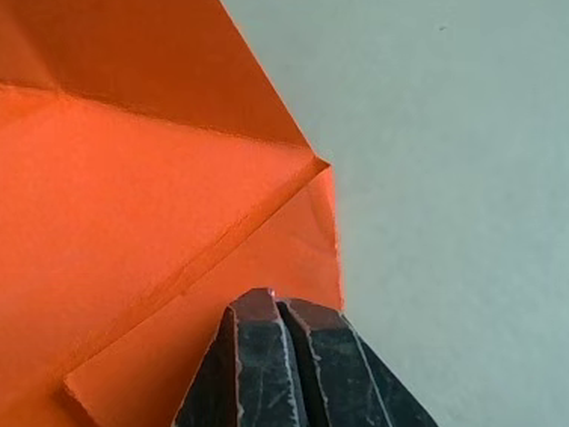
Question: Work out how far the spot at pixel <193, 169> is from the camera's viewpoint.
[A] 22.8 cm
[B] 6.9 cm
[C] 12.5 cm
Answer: [C]

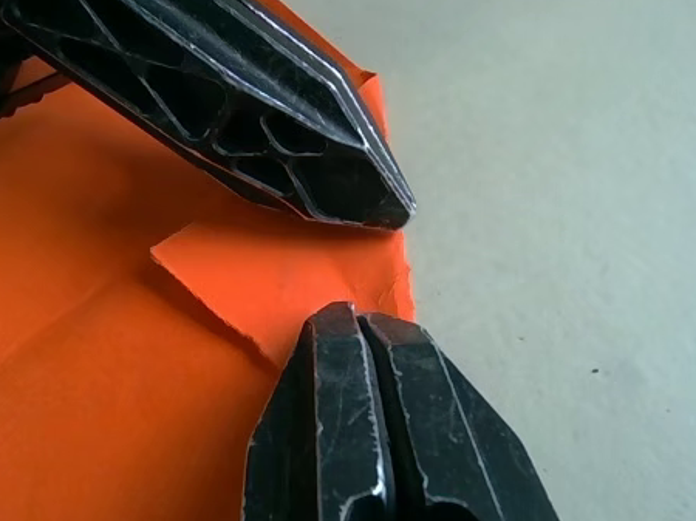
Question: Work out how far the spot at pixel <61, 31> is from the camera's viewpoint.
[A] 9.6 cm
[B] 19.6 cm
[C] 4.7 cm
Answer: [A]

